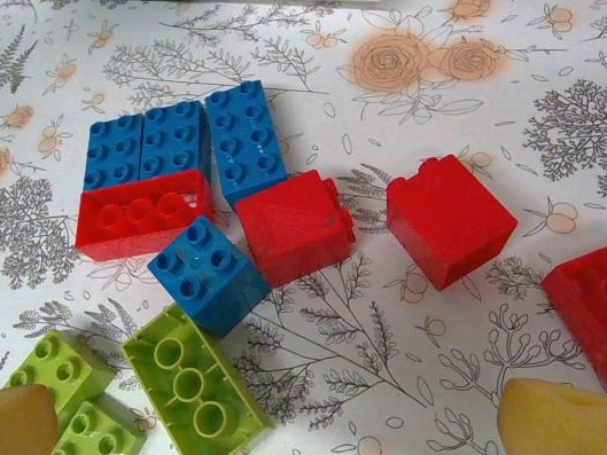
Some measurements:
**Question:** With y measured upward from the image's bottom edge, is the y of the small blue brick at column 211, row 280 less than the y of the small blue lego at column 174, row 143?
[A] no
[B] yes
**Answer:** [B]

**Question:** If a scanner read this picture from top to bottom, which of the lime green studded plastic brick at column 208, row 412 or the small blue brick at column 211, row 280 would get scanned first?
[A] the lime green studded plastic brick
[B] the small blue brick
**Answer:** [B]

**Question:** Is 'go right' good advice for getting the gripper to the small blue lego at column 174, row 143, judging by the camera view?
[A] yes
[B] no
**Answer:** [B]

